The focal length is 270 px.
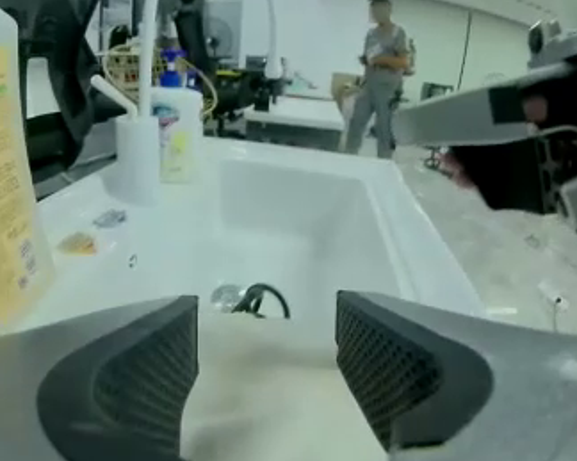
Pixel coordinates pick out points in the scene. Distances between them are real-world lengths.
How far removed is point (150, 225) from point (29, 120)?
57.2 centimetres

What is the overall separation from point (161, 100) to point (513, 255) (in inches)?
97.97

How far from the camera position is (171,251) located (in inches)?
14.05

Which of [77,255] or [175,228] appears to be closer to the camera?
[77,255]

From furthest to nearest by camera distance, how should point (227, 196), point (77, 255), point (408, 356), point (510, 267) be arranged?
point (510, 267) → point (227, 196) → point (77, 255) → point (408, 356)

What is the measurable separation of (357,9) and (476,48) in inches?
93.40

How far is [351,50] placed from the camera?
3.703 meters

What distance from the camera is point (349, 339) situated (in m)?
0.119

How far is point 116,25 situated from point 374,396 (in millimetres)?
6251

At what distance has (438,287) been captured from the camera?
25.3cm

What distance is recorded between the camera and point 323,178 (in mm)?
494

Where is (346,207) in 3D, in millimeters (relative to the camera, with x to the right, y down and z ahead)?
(107, -40, 494)

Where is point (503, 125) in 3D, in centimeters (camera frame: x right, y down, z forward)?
(11.2, -4.7, 11.2)

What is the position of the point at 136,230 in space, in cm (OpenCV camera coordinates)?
(-17.8, 0.6, 29.3)

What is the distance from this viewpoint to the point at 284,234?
542mm

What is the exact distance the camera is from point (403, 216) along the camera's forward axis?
37.1 cm

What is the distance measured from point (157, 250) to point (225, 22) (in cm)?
497.3

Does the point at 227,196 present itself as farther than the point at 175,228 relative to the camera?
Yes

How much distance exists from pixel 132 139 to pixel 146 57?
0.104 meters

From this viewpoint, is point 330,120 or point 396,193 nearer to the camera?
point 396,193

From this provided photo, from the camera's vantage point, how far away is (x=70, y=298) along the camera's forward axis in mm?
201

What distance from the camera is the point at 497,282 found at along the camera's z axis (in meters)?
1.605

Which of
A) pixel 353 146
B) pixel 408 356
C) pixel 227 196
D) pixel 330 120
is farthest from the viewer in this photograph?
pixel 353 146
